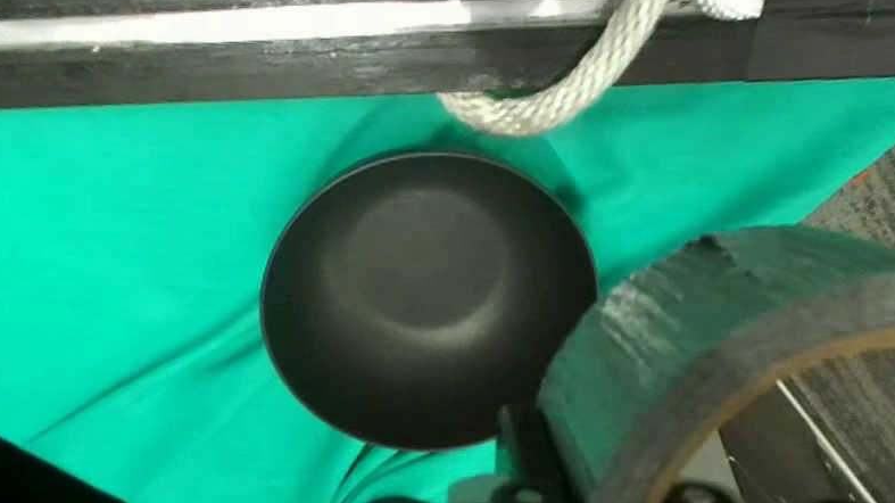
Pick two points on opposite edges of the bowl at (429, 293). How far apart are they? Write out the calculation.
Actual size ≈ 16.6 cm
Edges: (331, 425), (506, 167)
Size in the image = √((506 - 331)² + (425 - 167)²) = 312 px
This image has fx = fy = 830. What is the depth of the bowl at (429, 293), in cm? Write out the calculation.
Depth = focal length × actual size / size in the image = 830 × 16.6 / 312 = 44.2 cm
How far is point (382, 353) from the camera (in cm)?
48.0
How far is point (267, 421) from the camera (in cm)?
52.8
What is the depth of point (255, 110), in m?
0.41
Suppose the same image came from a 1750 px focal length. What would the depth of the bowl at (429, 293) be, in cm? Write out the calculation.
Depth = focal length × actual size / size in the image = 1750 × 16.6 / 312 = 93.1 cm
